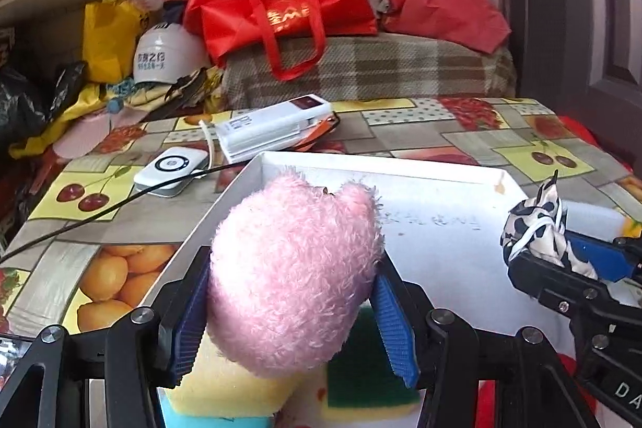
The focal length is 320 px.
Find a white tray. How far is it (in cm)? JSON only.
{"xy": [425, 171], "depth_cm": 27.3}
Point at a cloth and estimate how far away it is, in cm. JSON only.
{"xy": [538, 223], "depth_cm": 12.1}
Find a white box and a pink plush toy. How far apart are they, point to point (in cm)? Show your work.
White box: pixel (274, 131), depth ≈ 38.4 cm
Pink plush toy: pixel (295, 275), depth ≈ 9.1 cm
Difference across the image ≈ 8.6 cm
Depth difference = 38.4 - 9.1 = 29.3 cm
Distance = √(difference across the image² + depth difference²) = √(8.6² + 29.3²) = 30.5 cm
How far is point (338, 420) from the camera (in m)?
0.119
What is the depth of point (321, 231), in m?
0.099
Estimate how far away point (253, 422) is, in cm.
10.0
